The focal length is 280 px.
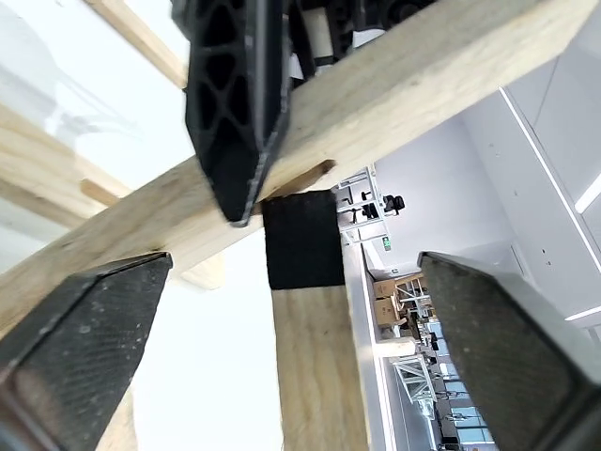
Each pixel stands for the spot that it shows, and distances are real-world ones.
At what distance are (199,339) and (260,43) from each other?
0.21m

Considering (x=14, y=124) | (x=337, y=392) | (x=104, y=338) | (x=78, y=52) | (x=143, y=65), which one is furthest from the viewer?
(x=143, y=65)

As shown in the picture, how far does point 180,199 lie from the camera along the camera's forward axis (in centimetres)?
9.5

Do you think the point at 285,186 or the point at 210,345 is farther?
the point at 210,345

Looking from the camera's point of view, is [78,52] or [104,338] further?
[78,52]

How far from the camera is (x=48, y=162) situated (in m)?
0.16

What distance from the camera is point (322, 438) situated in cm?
8.4

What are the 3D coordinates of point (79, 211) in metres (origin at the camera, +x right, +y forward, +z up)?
(-0.129, 0.169, 0.018)

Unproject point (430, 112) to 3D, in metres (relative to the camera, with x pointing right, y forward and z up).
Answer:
(0.043, 0.093, 0.042)

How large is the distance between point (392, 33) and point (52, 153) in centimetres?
17.9

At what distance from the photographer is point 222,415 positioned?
227 mm

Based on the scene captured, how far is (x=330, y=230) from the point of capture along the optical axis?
0.09 m

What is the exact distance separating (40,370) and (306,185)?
79mm

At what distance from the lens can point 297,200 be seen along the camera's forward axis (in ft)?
0.31

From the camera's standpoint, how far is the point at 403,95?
3.18 inches

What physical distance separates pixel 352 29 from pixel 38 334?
143 mm

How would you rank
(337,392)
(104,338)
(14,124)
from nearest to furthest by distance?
(104,338) < (337,392) < (14,124)

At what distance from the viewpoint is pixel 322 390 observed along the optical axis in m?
0.09

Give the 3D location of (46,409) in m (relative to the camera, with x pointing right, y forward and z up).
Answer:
(-0.044, 0.049, -0.029)

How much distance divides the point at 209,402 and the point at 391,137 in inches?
8.80

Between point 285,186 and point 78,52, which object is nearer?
point 285,186

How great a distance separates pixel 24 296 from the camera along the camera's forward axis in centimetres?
9.7

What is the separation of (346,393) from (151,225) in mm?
82
